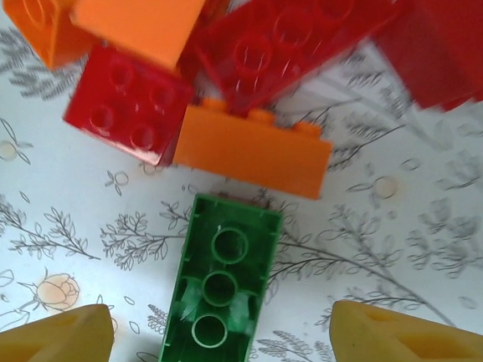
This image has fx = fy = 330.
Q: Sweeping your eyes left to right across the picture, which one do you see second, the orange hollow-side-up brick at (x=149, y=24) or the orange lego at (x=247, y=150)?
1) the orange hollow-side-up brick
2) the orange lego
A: 2
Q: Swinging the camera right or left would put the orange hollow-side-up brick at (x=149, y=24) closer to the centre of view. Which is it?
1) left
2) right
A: 1
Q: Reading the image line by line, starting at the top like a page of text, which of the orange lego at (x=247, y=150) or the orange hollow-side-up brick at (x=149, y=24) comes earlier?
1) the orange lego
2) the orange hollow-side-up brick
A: 2
